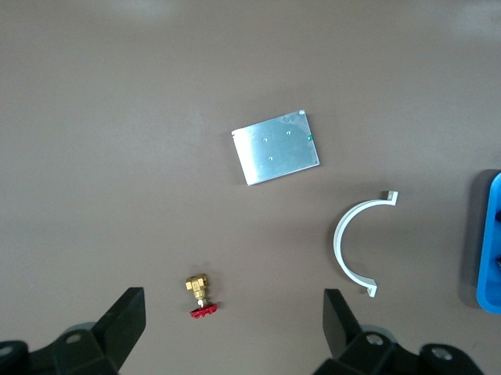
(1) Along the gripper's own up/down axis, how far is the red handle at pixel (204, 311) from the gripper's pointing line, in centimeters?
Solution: Down by 19.9cm.
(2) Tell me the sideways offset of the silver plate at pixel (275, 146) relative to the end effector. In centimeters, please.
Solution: Right by 4.9cm.
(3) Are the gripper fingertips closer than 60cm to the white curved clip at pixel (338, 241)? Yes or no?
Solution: Yes.
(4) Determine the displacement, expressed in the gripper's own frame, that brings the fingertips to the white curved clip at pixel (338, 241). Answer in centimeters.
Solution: Right by 16.5cm / down by 6.4cm / forward by 38.1cm.
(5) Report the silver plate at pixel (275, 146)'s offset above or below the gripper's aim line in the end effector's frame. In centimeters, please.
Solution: Up by 10.7cm.
